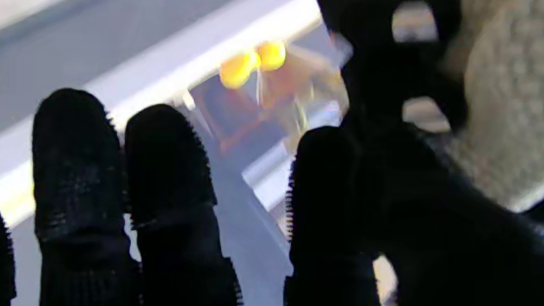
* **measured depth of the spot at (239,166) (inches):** 19
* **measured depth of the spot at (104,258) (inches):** 3
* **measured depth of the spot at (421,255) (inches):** 3
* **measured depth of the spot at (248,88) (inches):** 20
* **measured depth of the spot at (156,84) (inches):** 18
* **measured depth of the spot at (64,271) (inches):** 3
